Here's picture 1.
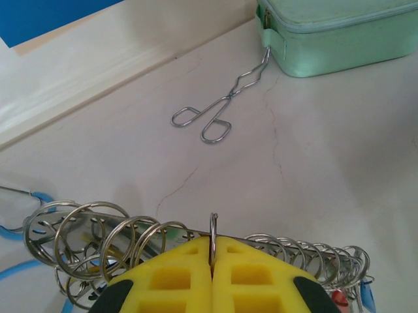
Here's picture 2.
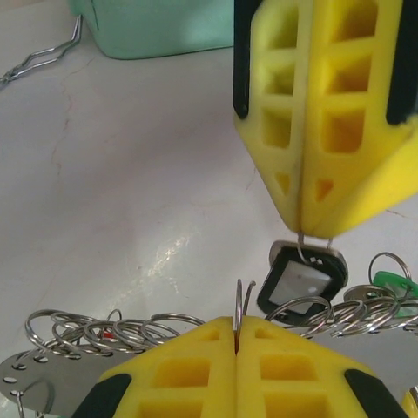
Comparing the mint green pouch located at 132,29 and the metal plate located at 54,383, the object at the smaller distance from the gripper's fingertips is the metal plate.
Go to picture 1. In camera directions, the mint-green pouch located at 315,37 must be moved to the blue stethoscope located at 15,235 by 0.400 metres left, 0.274 metres down and 0.056 metres back.
